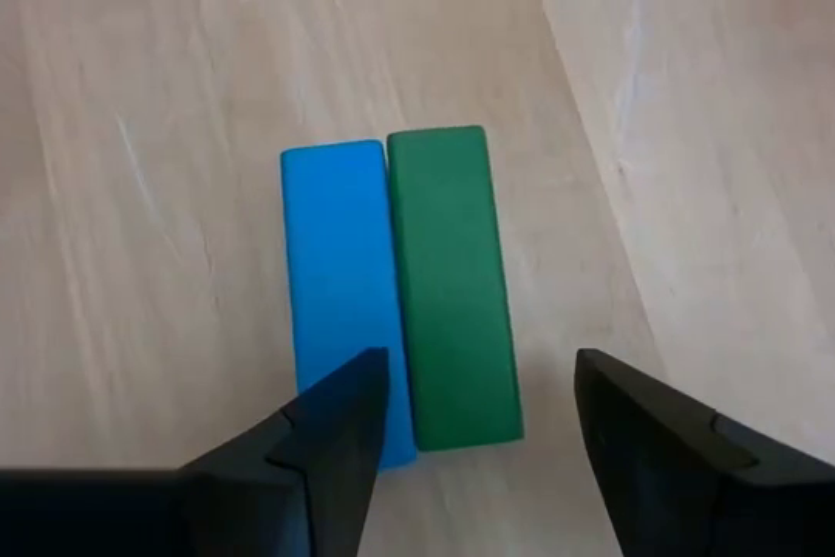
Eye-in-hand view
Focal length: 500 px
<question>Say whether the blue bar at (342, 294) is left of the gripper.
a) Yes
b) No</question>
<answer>a</answer>
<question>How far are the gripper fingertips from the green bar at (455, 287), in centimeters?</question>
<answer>1.9 cm</answer>
